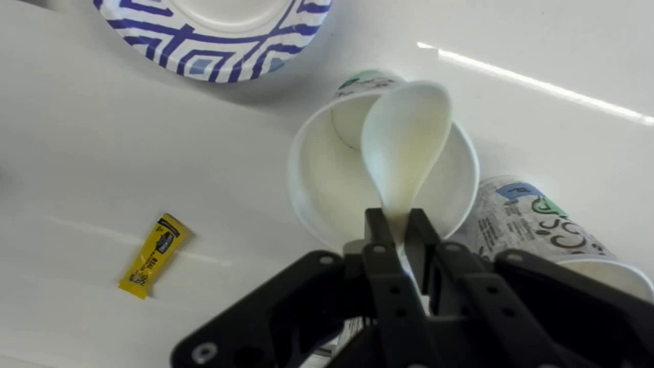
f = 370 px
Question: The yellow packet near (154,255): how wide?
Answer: 2.4 cm

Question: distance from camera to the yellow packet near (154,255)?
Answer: 34.1 cm

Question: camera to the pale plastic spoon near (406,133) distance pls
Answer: 15.1 cm

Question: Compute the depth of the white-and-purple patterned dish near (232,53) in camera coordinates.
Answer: 23.4 cm

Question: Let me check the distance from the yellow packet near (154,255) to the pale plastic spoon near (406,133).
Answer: 28.2 cm

